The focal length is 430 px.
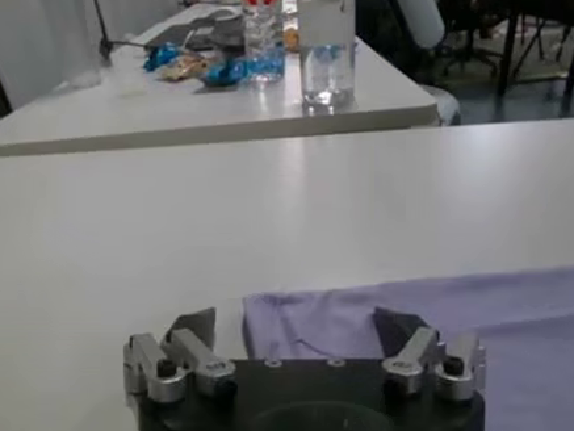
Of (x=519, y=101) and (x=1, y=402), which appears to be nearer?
(x=1, y=402)

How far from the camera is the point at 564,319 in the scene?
8.79 inches

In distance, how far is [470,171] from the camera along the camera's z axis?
1.212 feet

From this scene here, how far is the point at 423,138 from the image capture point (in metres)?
0.43

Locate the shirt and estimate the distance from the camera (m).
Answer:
(532, 322), 0.224 m

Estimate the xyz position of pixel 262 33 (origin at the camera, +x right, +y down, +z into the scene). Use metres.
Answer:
(-0.037, -0.265, 0.626)

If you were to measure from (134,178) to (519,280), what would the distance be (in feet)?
1.07

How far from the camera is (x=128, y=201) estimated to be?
1.205 ft

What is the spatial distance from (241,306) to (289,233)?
0.08 meters

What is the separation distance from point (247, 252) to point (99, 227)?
0.13m

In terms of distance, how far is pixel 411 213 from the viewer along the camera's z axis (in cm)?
32.3

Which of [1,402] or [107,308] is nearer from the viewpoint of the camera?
[1,402]

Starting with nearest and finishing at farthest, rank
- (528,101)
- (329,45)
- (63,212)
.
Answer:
(63,212) → (329,45) → (528,101)

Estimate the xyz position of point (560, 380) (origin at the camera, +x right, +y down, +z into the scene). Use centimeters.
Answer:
(12.2, 7.4, 19.5)

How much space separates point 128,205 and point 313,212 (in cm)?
15.7

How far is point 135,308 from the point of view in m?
0.26

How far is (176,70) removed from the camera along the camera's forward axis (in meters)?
0.73

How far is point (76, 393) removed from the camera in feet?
0.68
